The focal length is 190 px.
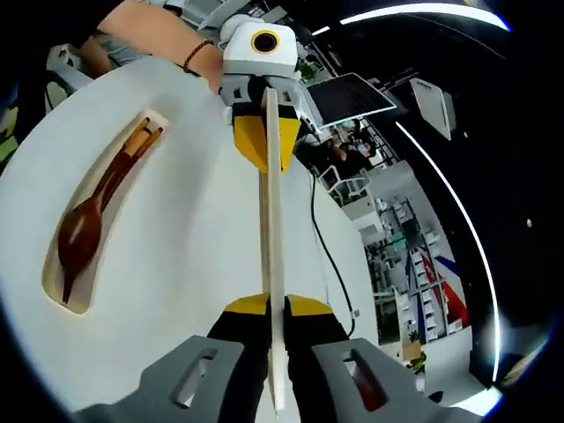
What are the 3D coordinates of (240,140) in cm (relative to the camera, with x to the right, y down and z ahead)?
(-3.2, -5.8, 14.1)

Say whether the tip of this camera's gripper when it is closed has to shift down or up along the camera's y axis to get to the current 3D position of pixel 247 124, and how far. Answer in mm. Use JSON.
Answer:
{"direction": "up", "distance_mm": 128}

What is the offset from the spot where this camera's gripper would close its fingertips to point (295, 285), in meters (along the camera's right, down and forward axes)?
(0.018, 0.079, 0.192)

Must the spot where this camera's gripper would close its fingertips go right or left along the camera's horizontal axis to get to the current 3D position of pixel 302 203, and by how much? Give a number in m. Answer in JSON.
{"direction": "right", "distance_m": 0.050}

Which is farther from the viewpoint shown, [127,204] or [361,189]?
[361,189]

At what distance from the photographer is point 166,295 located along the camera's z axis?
14.4 cm

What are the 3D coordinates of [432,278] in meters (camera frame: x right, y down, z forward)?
(3.626, 1.573, 3.100)

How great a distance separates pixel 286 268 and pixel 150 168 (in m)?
0.265

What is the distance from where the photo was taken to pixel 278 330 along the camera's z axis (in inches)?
3.36

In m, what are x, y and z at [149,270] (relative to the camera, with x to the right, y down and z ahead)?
(-0.124, 0.056, 0.141)

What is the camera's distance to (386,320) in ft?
7.776

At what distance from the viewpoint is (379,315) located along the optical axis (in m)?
2.598

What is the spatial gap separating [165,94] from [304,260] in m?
0.417

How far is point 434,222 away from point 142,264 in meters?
5.386

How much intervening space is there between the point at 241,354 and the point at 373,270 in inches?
155.76

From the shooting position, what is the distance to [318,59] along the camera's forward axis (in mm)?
3485

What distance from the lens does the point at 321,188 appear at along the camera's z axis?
67.9 centimetres

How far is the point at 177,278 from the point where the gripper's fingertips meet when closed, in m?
0.122

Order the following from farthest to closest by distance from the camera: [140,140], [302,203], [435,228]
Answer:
[435,228], [302,203], [140,140]

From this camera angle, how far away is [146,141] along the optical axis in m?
0.169

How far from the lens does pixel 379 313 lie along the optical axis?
2643mm

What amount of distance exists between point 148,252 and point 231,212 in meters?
0.138

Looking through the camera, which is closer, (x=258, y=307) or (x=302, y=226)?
(x=258, y=307)

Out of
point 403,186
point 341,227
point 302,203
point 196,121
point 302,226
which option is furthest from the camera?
point 403,186

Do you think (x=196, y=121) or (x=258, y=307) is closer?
(x=258, y=307)

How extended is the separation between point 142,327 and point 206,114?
34.9 cm

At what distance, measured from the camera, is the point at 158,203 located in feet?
0.575
